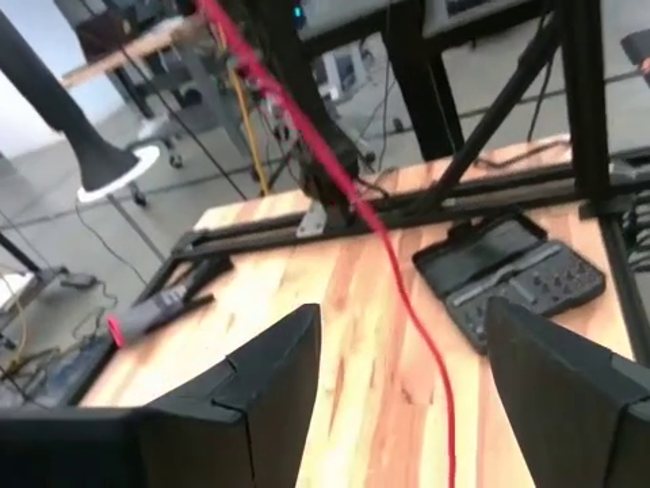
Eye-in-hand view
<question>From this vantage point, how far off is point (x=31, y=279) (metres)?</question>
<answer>2.905</answer>
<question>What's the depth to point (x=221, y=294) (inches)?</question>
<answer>29.5</answer>
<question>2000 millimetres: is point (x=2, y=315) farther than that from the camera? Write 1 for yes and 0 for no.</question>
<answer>1</answer>
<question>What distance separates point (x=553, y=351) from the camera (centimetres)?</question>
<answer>7.3</answer>
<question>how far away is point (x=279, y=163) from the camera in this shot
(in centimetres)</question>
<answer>309.3</answer>
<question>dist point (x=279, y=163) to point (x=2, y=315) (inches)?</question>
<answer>76.3</answer>
